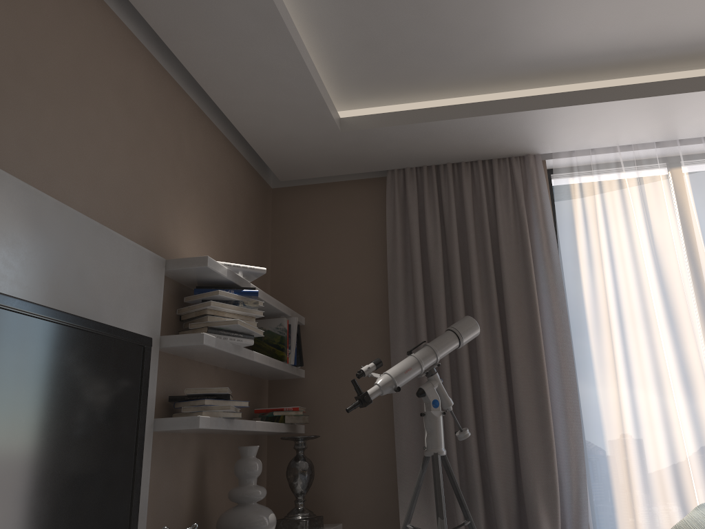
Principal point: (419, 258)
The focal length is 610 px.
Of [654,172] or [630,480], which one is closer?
[630,480]

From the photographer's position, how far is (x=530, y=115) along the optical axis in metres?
3.37

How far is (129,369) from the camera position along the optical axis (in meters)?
2.00

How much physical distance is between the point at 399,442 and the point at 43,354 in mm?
2134

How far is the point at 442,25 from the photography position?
2883 mm

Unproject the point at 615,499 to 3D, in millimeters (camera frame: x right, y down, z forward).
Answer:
(1043, 1276, 3215)

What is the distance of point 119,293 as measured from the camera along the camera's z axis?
2215mm

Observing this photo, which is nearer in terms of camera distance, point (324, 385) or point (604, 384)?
point (604, 384)

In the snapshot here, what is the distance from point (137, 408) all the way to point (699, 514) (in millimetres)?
1772

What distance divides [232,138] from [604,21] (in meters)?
2.10

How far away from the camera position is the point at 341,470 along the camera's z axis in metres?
3.51

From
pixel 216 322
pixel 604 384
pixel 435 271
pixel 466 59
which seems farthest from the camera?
pixel 435 271

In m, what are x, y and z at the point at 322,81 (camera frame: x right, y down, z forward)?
(-0.49, -0.91, 3.11)

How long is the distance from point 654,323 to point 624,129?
114cm

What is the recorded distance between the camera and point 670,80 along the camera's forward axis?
10.7ft

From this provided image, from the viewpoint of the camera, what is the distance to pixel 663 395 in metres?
3.32

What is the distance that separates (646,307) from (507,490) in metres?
1.29

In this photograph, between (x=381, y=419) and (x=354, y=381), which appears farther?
(x=381, y=419)

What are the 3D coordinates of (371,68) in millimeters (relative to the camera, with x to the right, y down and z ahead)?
(-249, -996, 3176)

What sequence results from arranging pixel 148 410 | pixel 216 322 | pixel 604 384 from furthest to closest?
pixel 604 384 → pixel 216 322 → pixel 148 410

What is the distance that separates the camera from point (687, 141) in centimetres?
376

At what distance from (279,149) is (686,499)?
9.68 ft

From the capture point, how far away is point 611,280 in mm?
3614
